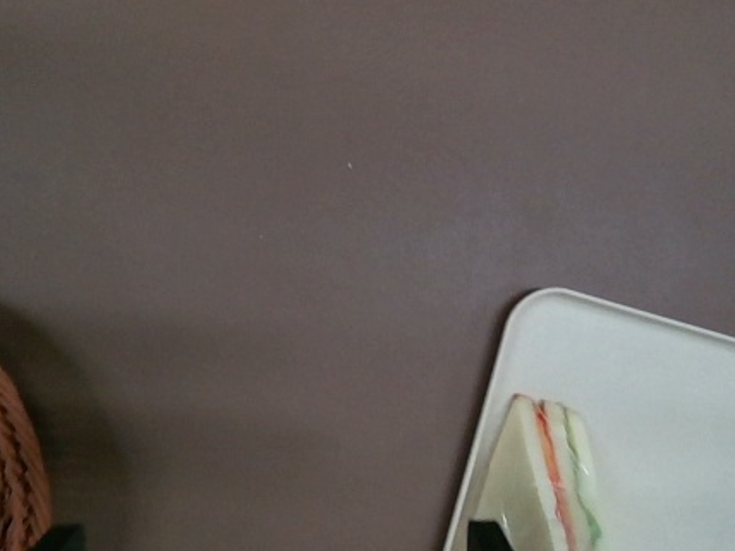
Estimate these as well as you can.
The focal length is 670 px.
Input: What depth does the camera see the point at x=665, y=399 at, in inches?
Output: Around 17.5 inches.
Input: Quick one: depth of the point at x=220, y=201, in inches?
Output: Around 16.6 inches.
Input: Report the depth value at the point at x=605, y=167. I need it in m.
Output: Around 0.447 meters.
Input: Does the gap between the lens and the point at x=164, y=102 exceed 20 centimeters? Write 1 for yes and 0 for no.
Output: 1
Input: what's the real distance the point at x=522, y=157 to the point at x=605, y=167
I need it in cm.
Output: Around 5.8 centimeters.
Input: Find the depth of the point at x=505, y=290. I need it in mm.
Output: Around 438 millimeters.
